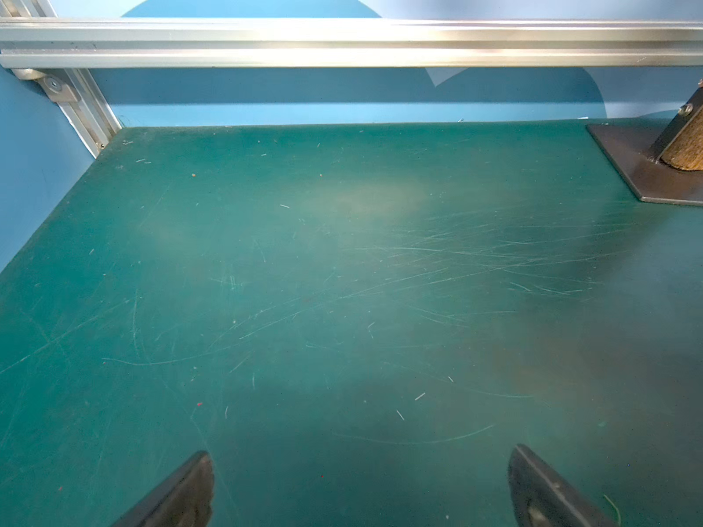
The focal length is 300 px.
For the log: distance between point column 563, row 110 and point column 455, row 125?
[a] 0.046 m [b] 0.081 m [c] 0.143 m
c
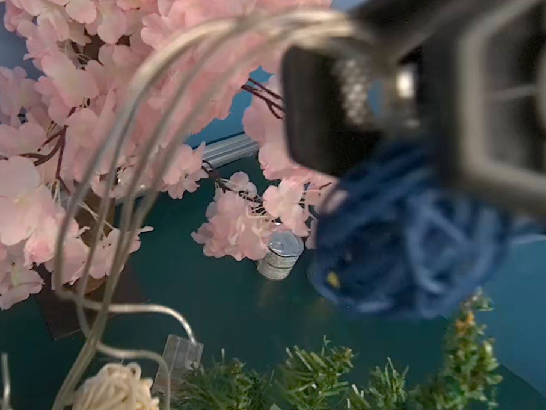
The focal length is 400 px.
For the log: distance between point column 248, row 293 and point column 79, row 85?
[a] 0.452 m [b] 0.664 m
a
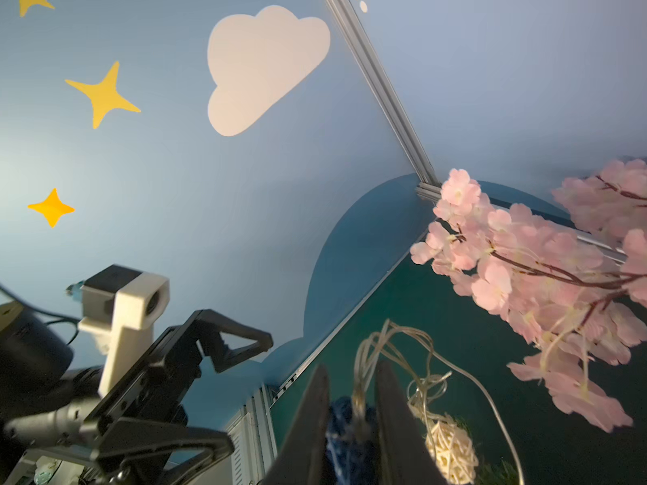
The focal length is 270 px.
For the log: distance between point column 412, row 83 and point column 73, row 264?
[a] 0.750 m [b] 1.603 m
a
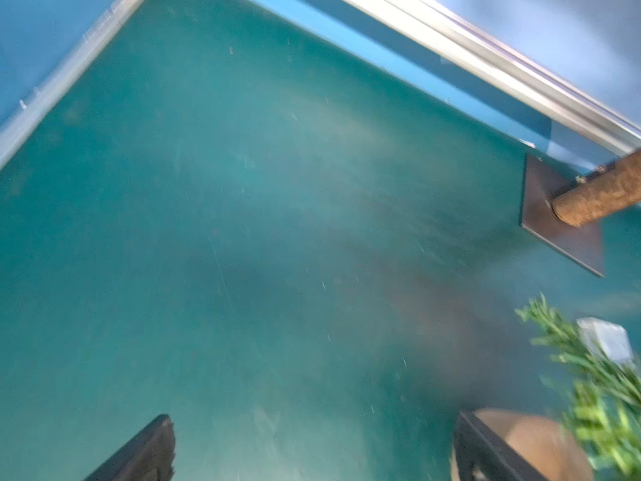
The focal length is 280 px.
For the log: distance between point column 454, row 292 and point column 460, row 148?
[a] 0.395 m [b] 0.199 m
b
